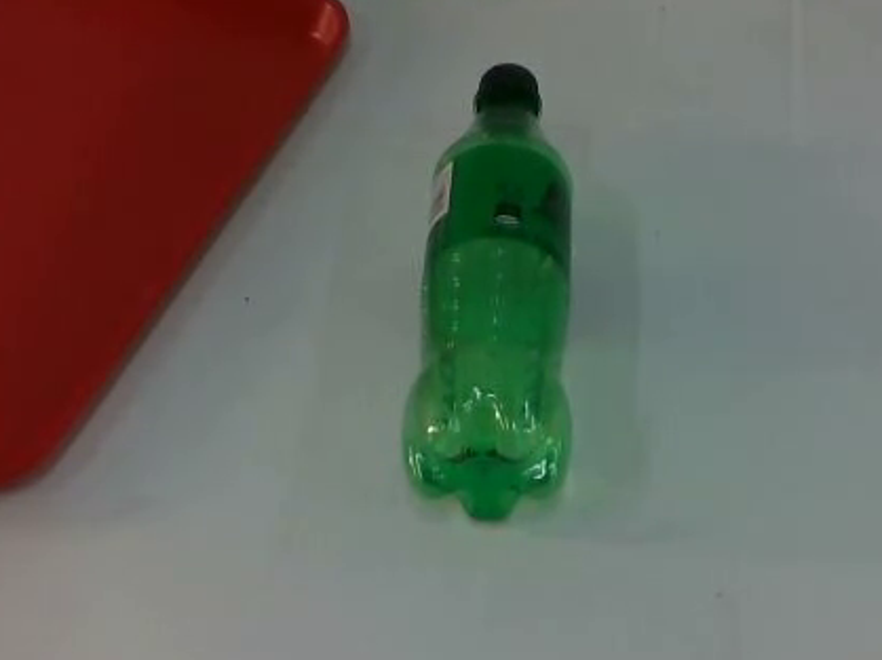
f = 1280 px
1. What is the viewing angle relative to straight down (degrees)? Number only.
46
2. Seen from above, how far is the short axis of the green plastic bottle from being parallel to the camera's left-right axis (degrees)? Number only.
6
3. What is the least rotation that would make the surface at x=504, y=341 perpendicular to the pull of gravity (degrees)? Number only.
13
